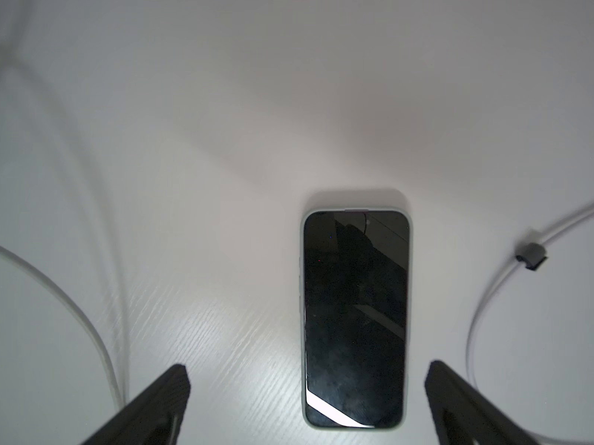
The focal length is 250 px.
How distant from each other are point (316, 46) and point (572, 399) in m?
0.30

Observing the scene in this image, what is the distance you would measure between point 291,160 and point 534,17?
0.18 m

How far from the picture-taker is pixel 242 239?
0.604 ft

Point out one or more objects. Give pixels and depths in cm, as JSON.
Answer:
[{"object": "dark grey-green-cased phone", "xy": [356, 320], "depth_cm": 17.4}]

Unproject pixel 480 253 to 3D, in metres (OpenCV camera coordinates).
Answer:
(0.132, 0.021, 0.171)

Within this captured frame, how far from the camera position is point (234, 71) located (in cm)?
17.8

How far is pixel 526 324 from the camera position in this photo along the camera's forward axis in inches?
6.72

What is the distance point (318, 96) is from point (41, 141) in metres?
0.20

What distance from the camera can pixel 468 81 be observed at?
16.5cm

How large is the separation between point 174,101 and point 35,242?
14.6 centimetres

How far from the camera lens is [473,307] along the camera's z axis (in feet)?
0.57

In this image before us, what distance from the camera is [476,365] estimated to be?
176 mm

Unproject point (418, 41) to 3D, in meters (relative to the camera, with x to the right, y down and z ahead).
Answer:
(0.082, -0.115, 0.167)

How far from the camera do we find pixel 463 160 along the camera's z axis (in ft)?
0.55

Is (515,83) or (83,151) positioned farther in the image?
(83,151)

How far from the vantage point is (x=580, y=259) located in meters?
0.17
